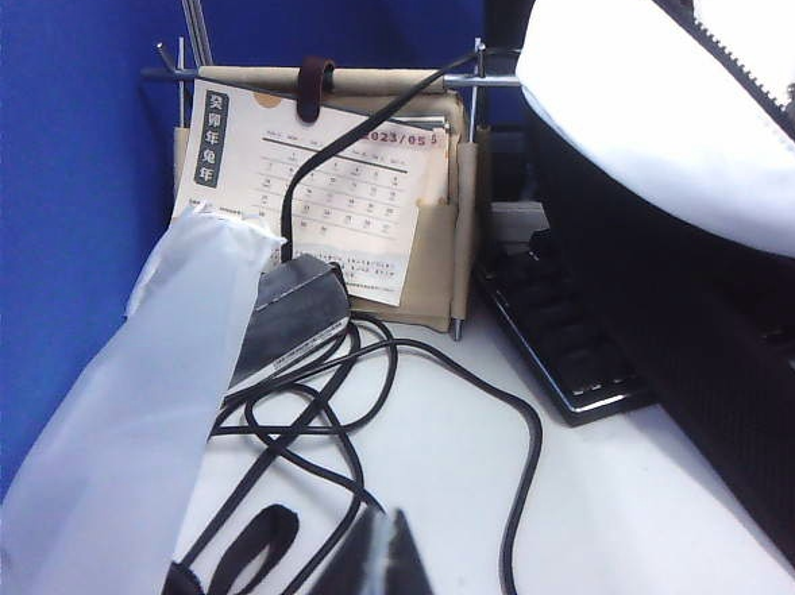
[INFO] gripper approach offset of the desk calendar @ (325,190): 30.9 cm
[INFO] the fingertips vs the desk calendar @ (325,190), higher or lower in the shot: Lower
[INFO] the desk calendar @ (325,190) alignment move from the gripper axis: Left 7.0 cm, down 6.7 cm
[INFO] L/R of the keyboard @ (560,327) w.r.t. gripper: Right
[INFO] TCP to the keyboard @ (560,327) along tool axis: 23.2 cm
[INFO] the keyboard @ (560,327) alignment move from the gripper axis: Right 7.5 cm, down 12.1 cm
